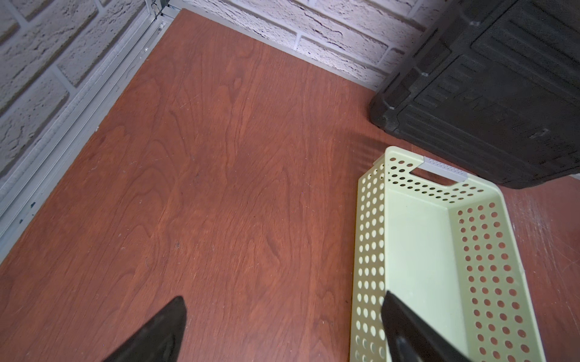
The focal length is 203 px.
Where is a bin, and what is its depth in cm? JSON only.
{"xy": [417, 244], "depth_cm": 34.0}
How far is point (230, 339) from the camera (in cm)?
23.8
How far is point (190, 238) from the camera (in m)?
0.264
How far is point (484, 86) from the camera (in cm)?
28.4
